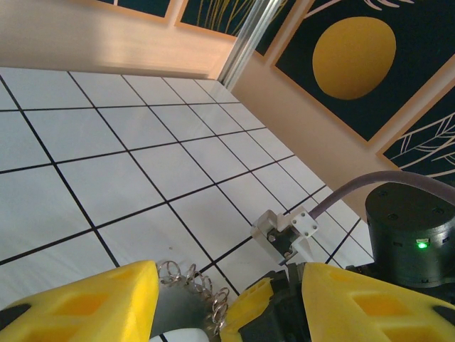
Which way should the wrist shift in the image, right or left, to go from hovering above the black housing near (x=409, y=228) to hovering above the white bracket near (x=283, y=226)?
left
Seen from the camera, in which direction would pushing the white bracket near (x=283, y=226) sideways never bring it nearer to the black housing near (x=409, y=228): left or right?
left
